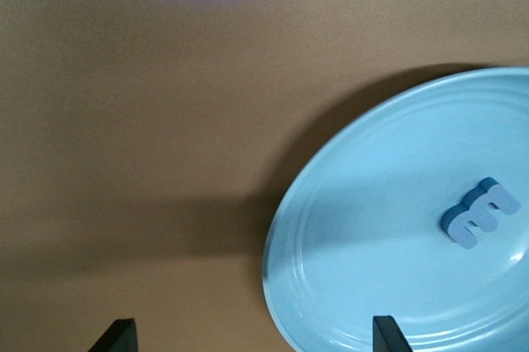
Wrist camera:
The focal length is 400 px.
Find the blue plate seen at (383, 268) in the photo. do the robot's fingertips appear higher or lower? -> lower
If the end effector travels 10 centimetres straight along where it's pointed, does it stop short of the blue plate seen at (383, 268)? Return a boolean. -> false
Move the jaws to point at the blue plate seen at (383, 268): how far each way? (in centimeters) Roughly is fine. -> right: 7 centimetres, then up: 0 centimetres
